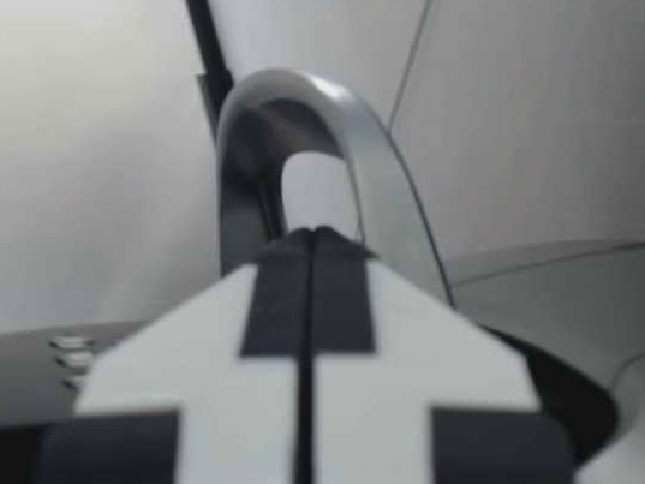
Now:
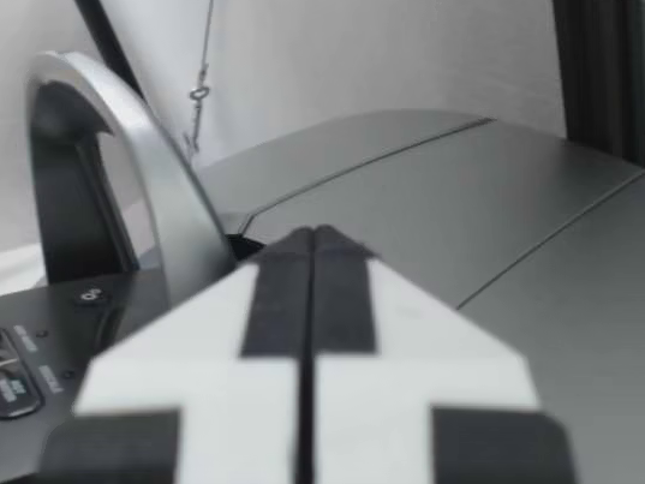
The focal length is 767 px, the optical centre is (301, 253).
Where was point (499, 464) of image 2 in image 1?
on the gripper
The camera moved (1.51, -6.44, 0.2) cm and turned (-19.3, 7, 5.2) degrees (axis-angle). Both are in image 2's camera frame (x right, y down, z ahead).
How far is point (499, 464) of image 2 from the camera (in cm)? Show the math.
Same point in image 1: it moves with the camera, so can't triangulate
Depth by eye: about 6.0 cm
